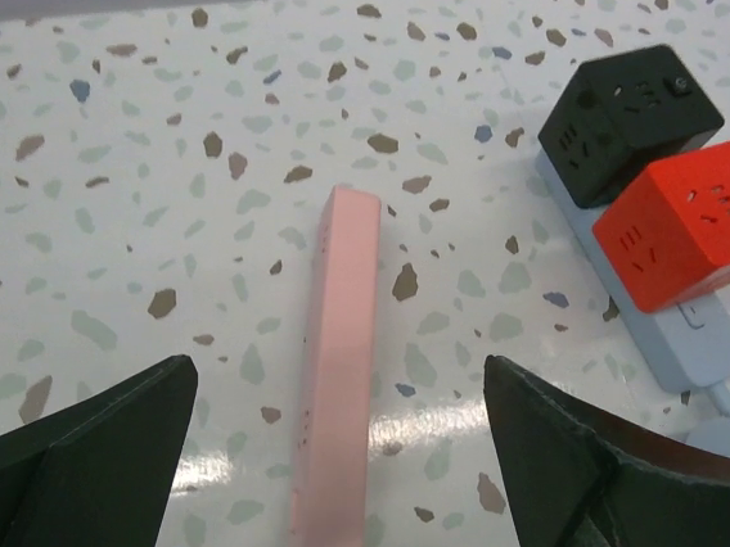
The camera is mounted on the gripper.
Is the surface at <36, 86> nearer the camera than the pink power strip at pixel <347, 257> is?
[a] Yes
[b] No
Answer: b
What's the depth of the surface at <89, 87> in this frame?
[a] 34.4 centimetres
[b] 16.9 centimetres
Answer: a
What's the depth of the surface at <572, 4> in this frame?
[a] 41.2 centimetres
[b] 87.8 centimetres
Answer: a
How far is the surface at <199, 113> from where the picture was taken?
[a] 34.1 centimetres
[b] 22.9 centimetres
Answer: a
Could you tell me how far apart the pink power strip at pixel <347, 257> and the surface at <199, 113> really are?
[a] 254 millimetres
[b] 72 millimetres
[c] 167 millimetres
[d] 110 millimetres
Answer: c
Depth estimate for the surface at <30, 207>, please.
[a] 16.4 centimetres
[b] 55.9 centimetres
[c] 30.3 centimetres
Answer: c
